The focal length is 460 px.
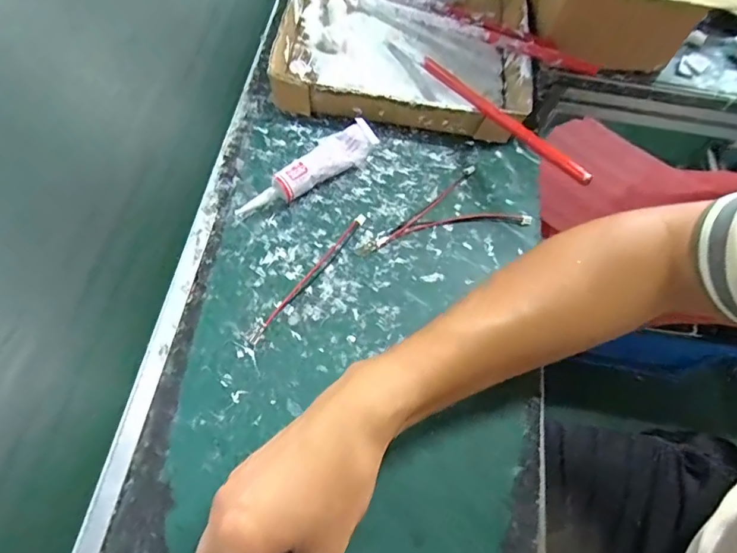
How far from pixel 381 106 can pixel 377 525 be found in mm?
339

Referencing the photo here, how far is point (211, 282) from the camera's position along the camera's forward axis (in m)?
0.351

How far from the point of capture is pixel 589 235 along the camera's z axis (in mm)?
297

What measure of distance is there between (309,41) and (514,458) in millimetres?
432

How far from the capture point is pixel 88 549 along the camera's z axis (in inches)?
10.92

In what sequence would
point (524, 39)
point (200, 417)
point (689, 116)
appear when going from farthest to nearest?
point (689, 116)
point (524, 39)
point (200, 417)

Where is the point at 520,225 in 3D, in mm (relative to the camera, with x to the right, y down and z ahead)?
(131, -44, 392)

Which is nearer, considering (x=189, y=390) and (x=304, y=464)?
(x=304, y=464)

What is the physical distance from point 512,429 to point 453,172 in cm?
22.4

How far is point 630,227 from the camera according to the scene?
0.291 meters

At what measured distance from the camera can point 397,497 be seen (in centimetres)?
30.2

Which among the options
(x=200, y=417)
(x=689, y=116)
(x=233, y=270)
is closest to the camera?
(x=200, y=417)

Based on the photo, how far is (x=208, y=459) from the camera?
0.981 ft

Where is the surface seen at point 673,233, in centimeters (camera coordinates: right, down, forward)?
(18.5, -2.6, 27.8)

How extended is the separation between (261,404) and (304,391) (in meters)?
0.030

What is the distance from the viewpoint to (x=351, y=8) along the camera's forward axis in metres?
0.503

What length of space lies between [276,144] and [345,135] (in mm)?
63

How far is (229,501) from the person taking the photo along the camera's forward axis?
22.7cm

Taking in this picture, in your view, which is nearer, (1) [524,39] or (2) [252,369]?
(2) [252,369]

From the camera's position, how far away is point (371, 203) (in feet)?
1.292

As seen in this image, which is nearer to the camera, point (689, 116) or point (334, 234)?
point (334, 234)

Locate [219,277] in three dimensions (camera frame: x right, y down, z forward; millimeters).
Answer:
(-115, 1, 353)

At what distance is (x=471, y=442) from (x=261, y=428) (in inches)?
5.67
